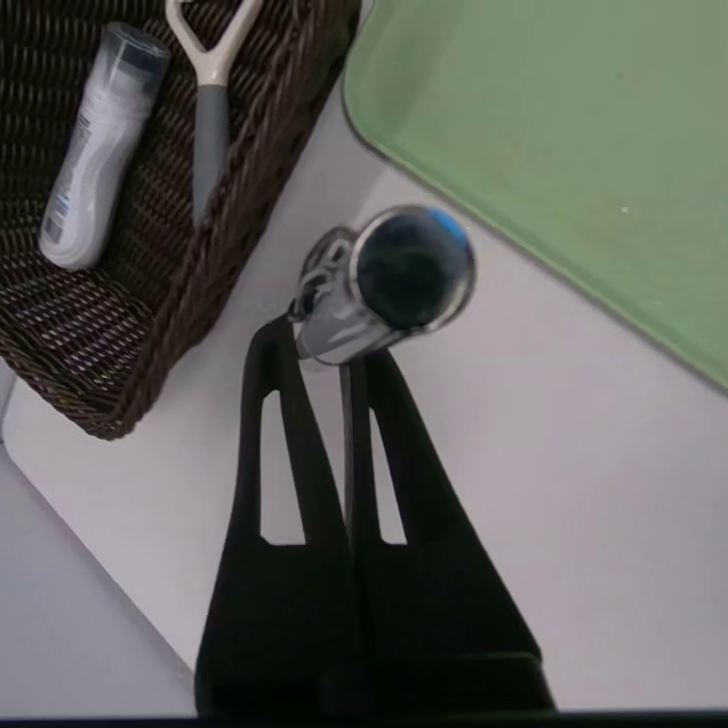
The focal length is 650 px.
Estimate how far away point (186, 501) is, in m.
0.487
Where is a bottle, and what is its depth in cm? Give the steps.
Location: (130, 64)
Opposite edges: (72, 138), (129, 157)
Size in the image = sqrt((129 - 72)**2 + (157 - 138)**2) = 60 px
True size ~ 3.5 cm
Depth = focal length * true size / size in the image = 650 * 3.5 / 60 = 37.9 cm
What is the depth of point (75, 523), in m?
0.578
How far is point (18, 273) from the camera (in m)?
0.431
